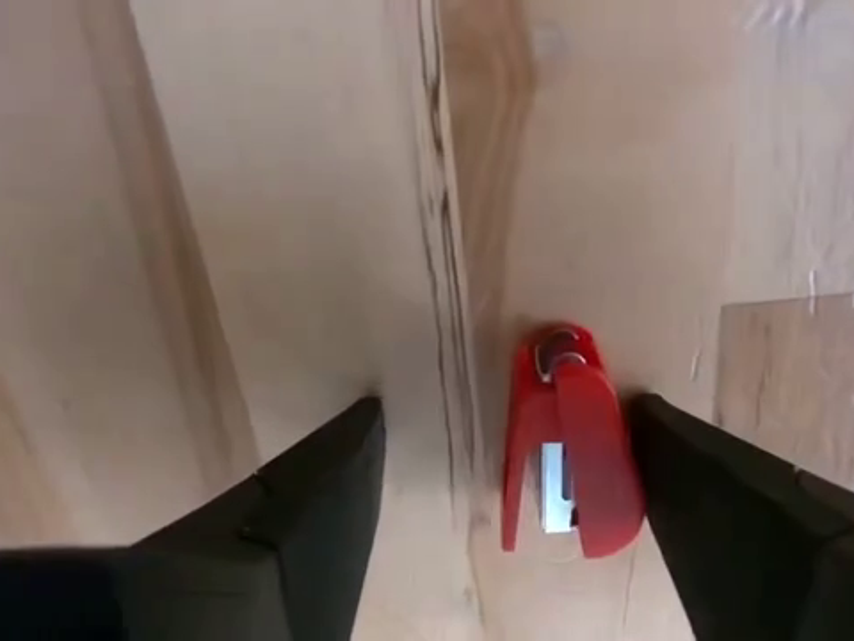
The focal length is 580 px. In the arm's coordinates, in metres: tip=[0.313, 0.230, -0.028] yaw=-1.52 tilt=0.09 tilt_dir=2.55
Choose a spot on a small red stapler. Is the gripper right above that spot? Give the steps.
Small red stapler: at (566, 442)
Going straight down, the gripper lands at: (517, 419)
Gap right in the picture ≈ 0.006 m
Gap up in the picture ≈ 0.013 m (measured in the arm's xy plane; from this camera angle, the point appears below the landing spot)
Picture right, in the arm's axes = (cos(yaw), sin(yaw)) = (cos(-1.52), sin(-1.52)) = (0.051, -0.999)
Picture up, in the arm's axes = (-sin(yaw), cos(yaw)) = (0.999, 0.051)
Move = gap right × picture right + gap up × picture up = 0.006 × (0.051, -0.999) + 0.013 × (0.999, 0.051) = (0.013, -0.005) m
Target = tip + move = (0.313, 0.230) + (0.013, -0.005) = (0.326, 0.225) m
Distance to move = √(0.013² + (-0.005)²) = 0.014 m
Lined up (within 0.02 m)? 0.014 < 0.02, so yes
